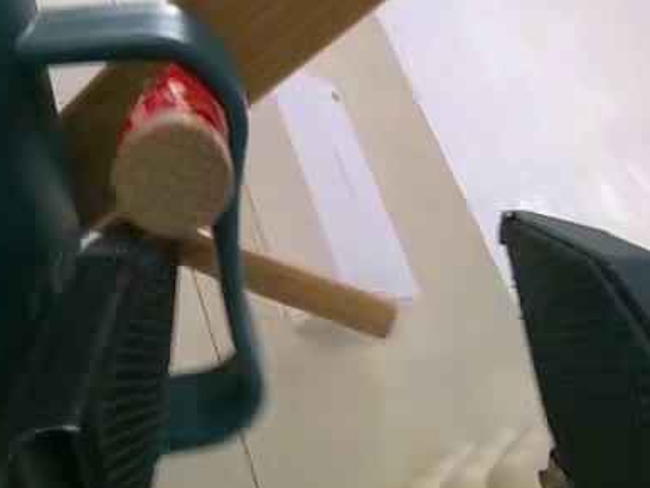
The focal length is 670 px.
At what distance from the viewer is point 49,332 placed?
0.223 feet

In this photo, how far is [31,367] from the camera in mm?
64

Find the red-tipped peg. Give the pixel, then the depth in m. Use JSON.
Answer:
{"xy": [167, 160], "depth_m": 0.081}

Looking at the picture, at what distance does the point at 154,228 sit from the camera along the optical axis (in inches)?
3.29

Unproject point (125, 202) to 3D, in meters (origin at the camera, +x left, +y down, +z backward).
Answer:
(0.025, -0.005, -0.082)

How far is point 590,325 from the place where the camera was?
81mm

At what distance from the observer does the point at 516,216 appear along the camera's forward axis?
106mm

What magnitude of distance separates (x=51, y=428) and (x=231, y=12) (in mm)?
78

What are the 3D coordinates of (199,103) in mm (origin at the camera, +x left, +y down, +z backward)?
(16, -18, -85)

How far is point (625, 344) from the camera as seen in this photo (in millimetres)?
74

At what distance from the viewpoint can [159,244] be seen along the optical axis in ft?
0.28

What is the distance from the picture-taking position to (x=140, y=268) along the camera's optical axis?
7.9 centimetres

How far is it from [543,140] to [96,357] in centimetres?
77.6

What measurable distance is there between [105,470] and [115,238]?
3.3cm

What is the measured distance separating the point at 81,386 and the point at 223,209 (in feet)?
0.11
